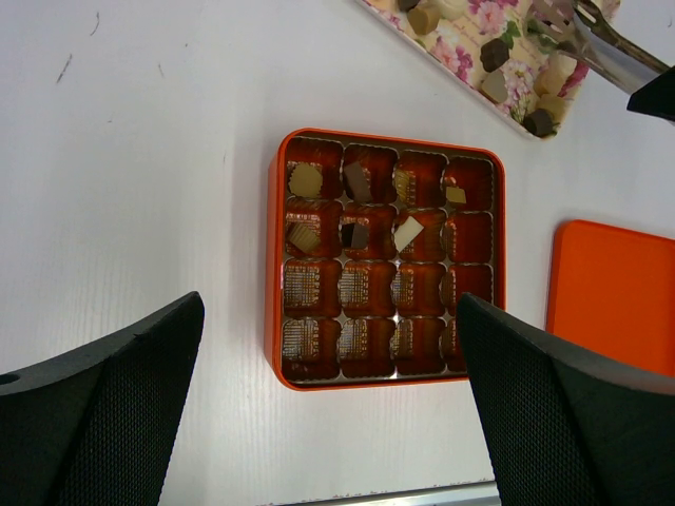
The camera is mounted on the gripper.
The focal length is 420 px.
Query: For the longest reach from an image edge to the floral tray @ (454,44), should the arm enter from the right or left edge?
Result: left
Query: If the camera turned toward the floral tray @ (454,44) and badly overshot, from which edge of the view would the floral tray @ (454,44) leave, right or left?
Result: left
